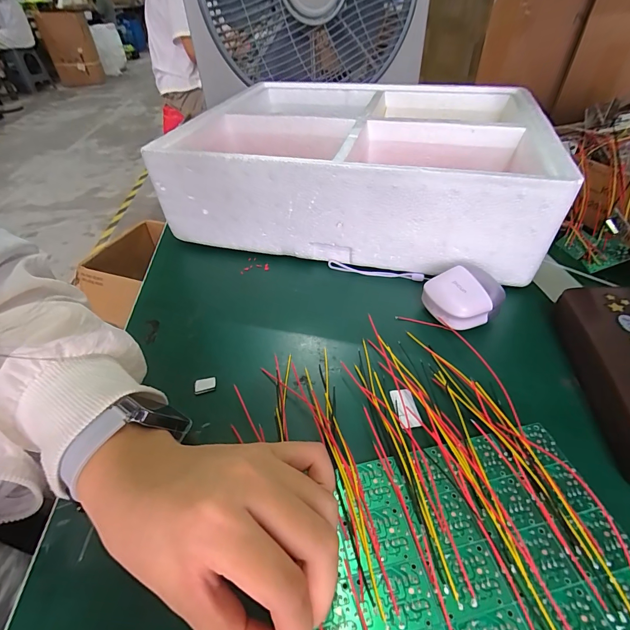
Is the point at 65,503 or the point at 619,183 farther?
the point at 619,183

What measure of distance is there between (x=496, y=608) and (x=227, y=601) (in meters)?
0.12

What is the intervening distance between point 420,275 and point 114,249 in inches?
51.49

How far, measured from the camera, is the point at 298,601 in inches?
4.92

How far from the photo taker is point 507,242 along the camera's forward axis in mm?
293

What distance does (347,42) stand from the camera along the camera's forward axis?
55.5cm

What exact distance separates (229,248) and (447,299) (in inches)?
9.61

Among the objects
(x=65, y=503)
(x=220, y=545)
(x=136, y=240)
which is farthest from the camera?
(x=136, y=240)

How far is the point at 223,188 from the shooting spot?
1.104ft

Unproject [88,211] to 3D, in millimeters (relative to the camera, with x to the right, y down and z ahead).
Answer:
(-1306, -599, 1998)

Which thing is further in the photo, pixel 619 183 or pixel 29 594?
pixel 619 183

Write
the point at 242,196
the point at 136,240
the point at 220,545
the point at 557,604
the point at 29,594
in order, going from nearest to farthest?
1. the point at 220,545
2. the point at 557,604
3. the point at 29,594
4. the point at 242,196
5. the point at 136,240

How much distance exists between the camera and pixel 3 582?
23.7 cm

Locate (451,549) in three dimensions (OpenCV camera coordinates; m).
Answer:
(0.068, 0.118, 0.169)

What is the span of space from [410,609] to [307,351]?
0.18 meters

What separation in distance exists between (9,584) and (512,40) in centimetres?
93.6

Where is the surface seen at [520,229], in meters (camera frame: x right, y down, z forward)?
(0.171, -0.071, 0.284)

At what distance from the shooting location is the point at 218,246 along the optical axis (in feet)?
1.30

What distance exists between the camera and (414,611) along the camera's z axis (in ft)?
0.50

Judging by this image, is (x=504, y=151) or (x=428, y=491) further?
(x=504, y=151)

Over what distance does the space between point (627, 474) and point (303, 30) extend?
66.0cm

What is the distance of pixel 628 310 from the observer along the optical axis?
251 mm

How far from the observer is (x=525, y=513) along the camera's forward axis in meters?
0.18
